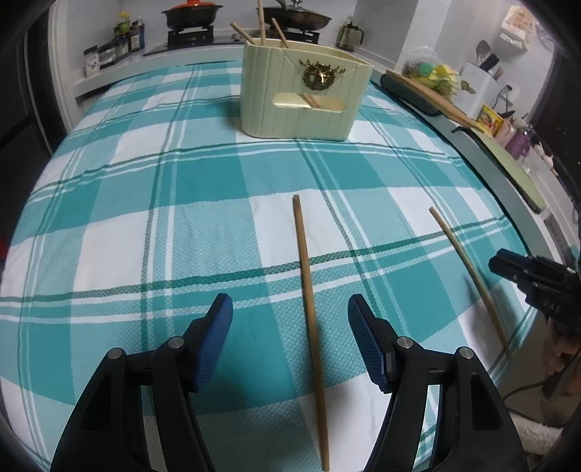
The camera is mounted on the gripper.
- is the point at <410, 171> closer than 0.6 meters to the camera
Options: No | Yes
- Yes
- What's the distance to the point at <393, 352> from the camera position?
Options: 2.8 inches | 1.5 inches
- 2.8 inches
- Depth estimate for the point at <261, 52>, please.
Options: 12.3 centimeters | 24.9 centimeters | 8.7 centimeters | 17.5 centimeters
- 17.5 centimeters
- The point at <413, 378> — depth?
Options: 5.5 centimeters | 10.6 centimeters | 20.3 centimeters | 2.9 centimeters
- 5.5 centimeters
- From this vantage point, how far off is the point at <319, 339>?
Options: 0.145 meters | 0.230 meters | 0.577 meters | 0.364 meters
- 0.145 meters
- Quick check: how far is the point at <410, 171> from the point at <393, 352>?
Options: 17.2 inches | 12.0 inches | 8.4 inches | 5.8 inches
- 12.0 inches
